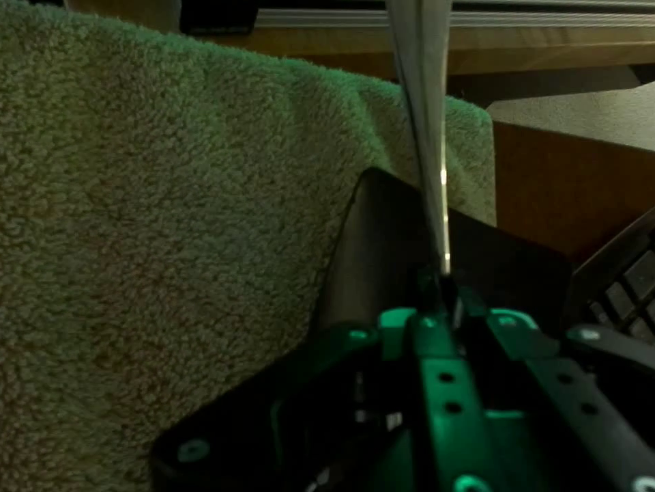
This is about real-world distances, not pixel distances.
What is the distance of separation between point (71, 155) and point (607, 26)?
39.6 centimetres

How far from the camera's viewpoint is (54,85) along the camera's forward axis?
17.8 cm

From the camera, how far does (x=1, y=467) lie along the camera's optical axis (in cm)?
13.9

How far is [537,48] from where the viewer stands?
0.36 meters

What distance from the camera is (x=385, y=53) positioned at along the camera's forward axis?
12.03 inches

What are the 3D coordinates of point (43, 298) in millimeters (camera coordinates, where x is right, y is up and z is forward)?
(-85, -16, 153)

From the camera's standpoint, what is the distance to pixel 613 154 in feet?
0.96

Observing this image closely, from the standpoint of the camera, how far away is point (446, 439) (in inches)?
3.04

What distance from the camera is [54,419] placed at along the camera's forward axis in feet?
0.47

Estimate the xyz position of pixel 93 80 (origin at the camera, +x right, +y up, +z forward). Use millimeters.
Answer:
(-85, 61, 187)

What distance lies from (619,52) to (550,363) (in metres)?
0.41

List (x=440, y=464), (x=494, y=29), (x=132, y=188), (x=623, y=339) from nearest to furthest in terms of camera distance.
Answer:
(x=440, y=464) < (x=623, y=339) < (x=132, y=188) < (x=494, y=29)

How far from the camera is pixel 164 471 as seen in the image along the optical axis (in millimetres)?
79

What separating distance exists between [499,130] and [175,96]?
0.17 metres

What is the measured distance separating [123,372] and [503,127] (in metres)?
0.22

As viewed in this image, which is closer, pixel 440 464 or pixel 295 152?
pixel 440 464

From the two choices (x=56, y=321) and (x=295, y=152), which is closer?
(x=56, y=321)
